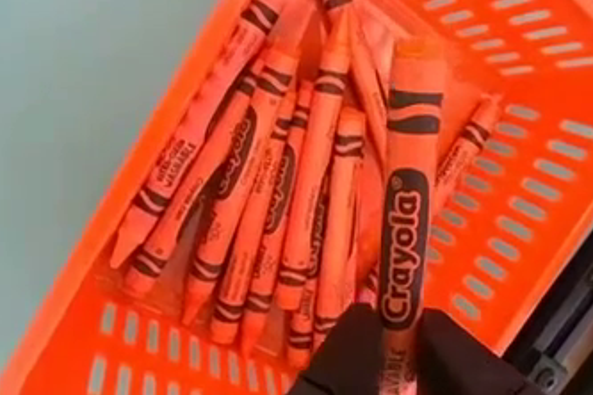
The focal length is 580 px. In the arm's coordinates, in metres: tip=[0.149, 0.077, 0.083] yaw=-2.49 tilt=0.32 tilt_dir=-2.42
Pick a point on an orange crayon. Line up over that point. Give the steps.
Orange crayon: at (399, 244)
Going straight down, the gripper lands at: (298, 218)
Offset right in the picture ≈ -0.004 m
Offset up in the picture ≈ 0.022 m (as if seen from straight overhead; perspective puts the point's pixel below the landing spot)
Picture right, in the arm's axes = (cos(yaw), sin(yaw)) = (cos(-2.49), sin(-2.49)) = (-0.795, -0.606)
Picture up, in the arm's axes = (-sin(yaw), cos(yaw)) = (0.606, -0.795)
Move = offset right × picture right + offset up × picture up = -0.004 × (-0.795, -0.606) + 0.022 × (0.606, -0.795) = (0.017, -0.015) m
New position = tip + move = (0.149, 0.077) + (0.017, -0.015) = (0.166, 0.062) m
Length of the move = √(0.017² + (-0.015)²) = 0.023 m
Lined up before moving (within 0.02 m)? 0.023 ≥ 0.02, so no
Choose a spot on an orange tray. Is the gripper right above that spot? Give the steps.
Orange tray: at (551, 75)
Going straight down, the gripper lands at: (298, 218)
Offset right in the picture ≈ 0.077 m
Offset up in the picture ≈ 0.042 m
Picture right, in the arm's axes = (cos(yaw), sin(yaw)) = (cos(-2.49), sin(-2.49)) = (-0.795, -0.606)
Picture up, in the arm's axes = (-sin(yaw), cos(yaw)) = (0.606, -0.795)
Move = offset right × picture right + offset up × picture up = 0.077 × (-0.795, -0.606) + 0.042 × (0.606, -0.795) = (-0.036, -0.080) m
New position = tip + move = (0.149, 0.077) + (-0.036, -0.080) = (0.113, -0.003) m
Length of the move = √((-0.036)² + (-0.080)²) = 0.088 m
Lined up (within 0.02 m)? 0.088 ≥ 0.02, so no
